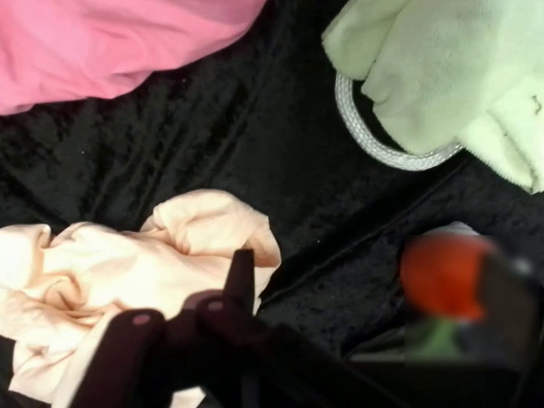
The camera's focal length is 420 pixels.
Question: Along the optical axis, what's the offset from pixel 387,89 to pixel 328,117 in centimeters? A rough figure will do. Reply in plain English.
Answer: 4 centimeters farther.

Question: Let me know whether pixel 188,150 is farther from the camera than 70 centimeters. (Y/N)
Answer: N

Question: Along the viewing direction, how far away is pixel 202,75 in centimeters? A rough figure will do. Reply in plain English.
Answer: The camera is 32 centimeters from pixel 202,75.

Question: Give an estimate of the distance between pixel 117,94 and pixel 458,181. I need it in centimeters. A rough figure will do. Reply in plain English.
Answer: That's roughly 28 centimeters.

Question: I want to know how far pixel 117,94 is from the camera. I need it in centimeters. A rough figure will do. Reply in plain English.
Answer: Somewhere near 31 centimeters.

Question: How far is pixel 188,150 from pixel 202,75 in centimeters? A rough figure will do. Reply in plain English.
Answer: Roughly 6 centimeters.

